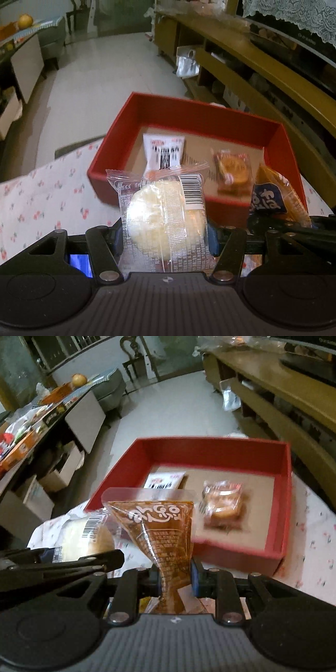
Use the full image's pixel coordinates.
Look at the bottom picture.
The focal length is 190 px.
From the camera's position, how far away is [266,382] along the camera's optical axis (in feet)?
1.01

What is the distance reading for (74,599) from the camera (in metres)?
0.06

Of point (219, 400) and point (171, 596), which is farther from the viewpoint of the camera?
point (219, 400)

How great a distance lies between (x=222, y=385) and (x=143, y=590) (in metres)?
1.01

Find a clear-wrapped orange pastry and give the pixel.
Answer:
(222,504)

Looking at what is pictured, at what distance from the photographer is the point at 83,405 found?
1.04m

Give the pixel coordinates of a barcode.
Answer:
[164, 485]

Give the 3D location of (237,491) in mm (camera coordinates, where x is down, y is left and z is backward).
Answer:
(-19, -100, -267)

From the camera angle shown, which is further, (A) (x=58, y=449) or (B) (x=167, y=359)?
(B) (x=167, y=359)

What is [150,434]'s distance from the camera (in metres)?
1.14

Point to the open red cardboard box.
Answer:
(283, 501)

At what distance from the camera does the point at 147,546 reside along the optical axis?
12.4 cm

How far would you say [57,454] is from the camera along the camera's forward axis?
857 mm

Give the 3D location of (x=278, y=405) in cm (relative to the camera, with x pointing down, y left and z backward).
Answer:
(-24.2, -26.1, -36.3)

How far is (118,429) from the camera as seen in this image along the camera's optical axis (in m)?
1.39

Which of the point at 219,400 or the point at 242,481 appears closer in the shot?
the point at 242,481

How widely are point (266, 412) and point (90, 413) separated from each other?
112.6 cm

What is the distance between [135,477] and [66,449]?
71.6 centimetres

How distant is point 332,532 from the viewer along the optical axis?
0.662 ft

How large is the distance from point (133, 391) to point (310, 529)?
2.49 m

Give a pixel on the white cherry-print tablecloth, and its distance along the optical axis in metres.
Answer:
(329, 556), 0.186 metres

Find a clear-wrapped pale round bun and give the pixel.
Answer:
(83,534)
